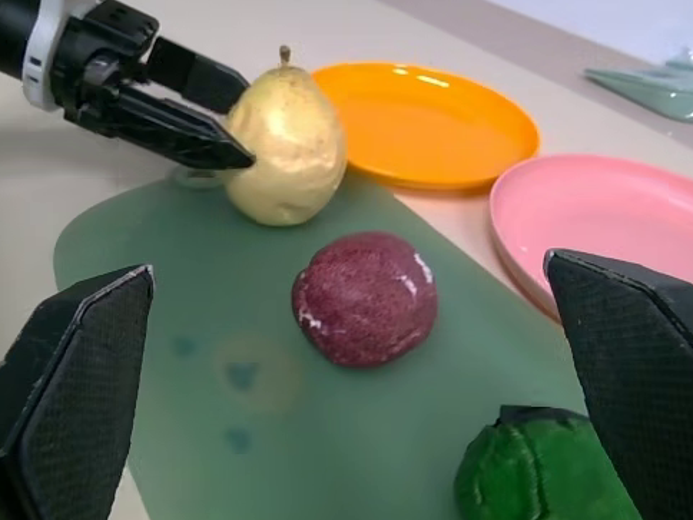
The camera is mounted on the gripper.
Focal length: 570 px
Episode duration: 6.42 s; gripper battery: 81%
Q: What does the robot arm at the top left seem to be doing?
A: Gripping a pear-like fruit
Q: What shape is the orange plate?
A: Round
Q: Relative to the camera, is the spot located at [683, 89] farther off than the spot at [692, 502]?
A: yes
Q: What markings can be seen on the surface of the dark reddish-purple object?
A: Small whitish patches
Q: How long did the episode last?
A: The episode lasted 6.42 s.
